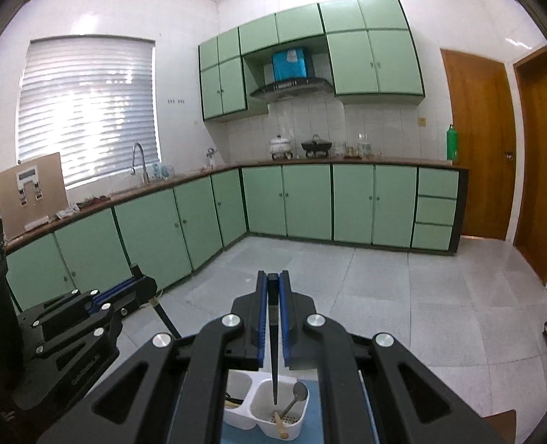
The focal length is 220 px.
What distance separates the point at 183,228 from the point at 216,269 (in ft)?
1.492

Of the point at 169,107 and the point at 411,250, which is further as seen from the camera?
the point at 169,107

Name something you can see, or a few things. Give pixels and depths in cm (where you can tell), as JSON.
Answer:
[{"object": "blue mat", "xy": [315, 436]}, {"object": "metal spoon", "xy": [297, 394], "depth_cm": 22.7}, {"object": "tiled floor", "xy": [416, 295], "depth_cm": 117.8}]

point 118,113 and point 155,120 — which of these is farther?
point 155,120

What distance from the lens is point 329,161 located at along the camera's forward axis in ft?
5.798

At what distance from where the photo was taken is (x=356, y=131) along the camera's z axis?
2.029 m

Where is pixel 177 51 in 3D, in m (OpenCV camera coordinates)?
(-1.089, -1.953, 1.792)

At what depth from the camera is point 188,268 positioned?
1.665m

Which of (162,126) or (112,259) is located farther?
(162,126)

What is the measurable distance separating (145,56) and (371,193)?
2.556 m

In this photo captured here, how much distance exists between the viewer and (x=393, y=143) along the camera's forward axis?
6.195 feet

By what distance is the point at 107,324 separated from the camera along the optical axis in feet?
0.314

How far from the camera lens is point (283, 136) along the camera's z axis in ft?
7.969

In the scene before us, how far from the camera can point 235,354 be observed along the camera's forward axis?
6.6cm

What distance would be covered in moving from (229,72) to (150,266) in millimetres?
2059

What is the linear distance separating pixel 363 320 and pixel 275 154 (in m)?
1.745

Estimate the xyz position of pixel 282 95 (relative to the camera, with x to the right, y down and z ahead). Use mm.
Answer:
(94, -1327, 2050)

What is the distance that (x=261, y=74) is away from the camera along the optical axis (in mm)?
2175
